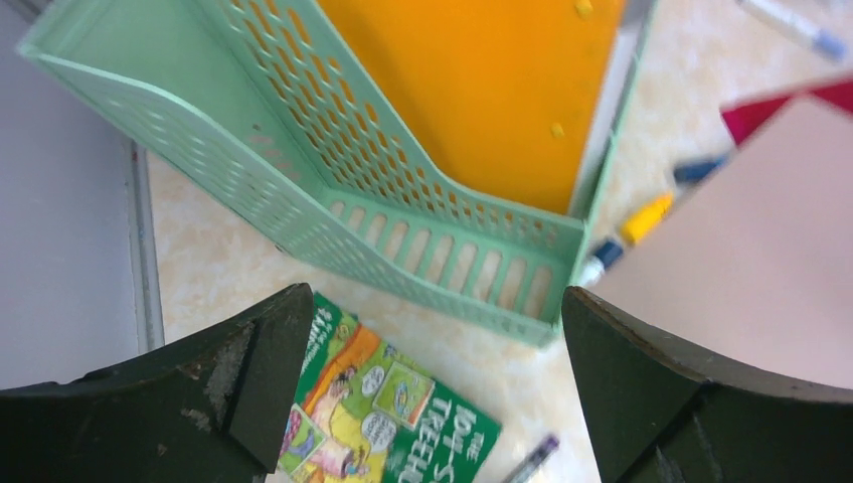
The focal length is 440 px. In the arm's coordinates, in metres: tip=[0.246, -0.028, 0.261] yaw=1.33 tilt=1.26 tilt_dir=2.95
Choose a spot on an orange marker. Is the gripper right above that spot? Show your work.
Orange marker: at (644, 220)
Where the gripper would land: (476, 370)
Gap right in the image ≈ 0.156 m
Gap up in the image ≈ 0.125 m
Image right, in the arm's axes = (cos(yaw), sin(yaw)) = (cos(1.33), sin(1.33)) = (0.238, 0.971)
Image up, in the arm's axes = (-sin(yaw), cos(yaw)) = (-0.971, 0.238)
Move = gap right × image right + gap up × image up = 0.156 × (0.238, 0.971) + 0.125 × (-0.971, 0.238) = (-0.084, 0.181) m
Goal = tip + move = (0.246, -0.028) + (-0.084, 0.181) = (0.162, 0.153) m
Distance to move = √((-0.084)² + 0.181²) = 0.200 m
Lined up (within 0.02 m)? 0.200 ≥ 0.02, so no
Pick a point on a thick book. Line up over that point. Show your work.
Thick book: at (383, 427)
Where the gripper would land: (476, 370)
Gap right in the image ≈ -0.071 m
Gap up in the image ≈ -0.045 m
Image right, in the arm's axes = (cos(yaw), sin(yaw)) = (cos(1.33), sin(1.33)) = (0.238, 0.971)
Image up, in the arm's axes = (-sin(yaw), cos(yaw)) = (-0.971, 0.238)
Move = gap right × image right + gap up × image up = -0.071 × (0.238, 0.971) + (-0.045) × (-0.971, 0.238) = (0.027, -0.080) m
Goal = tip + move = (0.246, -0.028) + (0.027, -0.080) = (0.273, -0.108) m
Distance to move = √(0.027² + (-0.080)²) = 0.084 m
Lined up before the move (within 0.02 m)? 0.084 ≥ 0.02, so no
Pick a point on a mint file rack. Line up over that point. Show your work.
Mint file rack: at (229, 81)
Where the gripper would land: (476, 370)
Gap right in the image ≈ -0.146 m
Gap up in the image ≈ 0.166 m
Image right, in the arm's axes = (cos(yaw), sin(yaw)) = (cos(1.33), sin(1.33)) = (0.238, 0.971)
Image up, in the arm's axes = (-sin(yaw), cos(yaw)) = (-0.971, 0.238)
Move = gap right × image right + gap up × image up = -0.146 × (0.238, 0.971) + 0.166 × (-0.971, 0.238) = (-0.196, -0.102) m
Goal = tip + move = (0.246, -0.028) + (-0.196, -0.102) = (0.050, -0.130) m
Distance to move = √((-0.196)² + (-0.102)²) = 0.221 m
Lined up before the move (within 0.02 m)? 0.221 ≥ 0.02, so no
